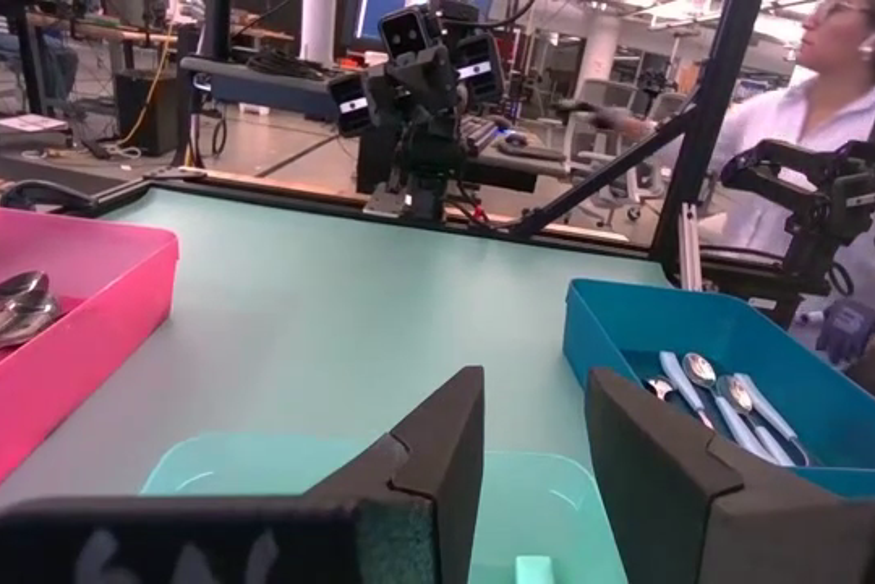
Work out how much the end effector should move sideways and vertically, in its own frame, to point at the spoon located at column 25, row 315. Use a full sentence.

In the end effector's frame, pointing the fingers straight at the spoon located at column 25, row 315 calls for a shift of 0.342 m left and 0.083 m down.

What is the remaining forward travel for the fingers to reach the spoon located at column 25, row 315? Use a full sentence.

Measured along the approach axis, the fingertips are short of the spoon located at column 25, row 315 by 0.245 m.

